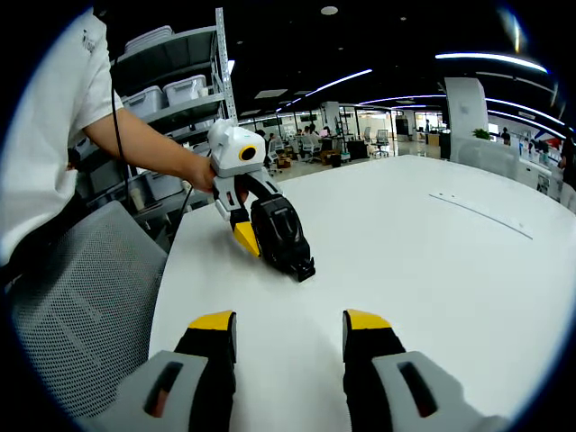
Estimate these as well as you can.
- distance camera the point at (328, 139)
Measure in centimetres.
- Around 499.7 cm
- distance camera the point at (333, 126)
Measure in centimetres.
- Around 532.6 cm
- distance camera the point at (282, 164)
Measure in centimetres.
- Around 497.6 cm
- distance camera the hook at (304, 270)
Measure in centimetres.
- Around 20.5 cm
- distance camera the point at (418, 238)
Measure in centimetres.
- Around 22.8 cm
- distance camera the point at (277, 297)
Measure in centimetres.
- Around 19.2 cm
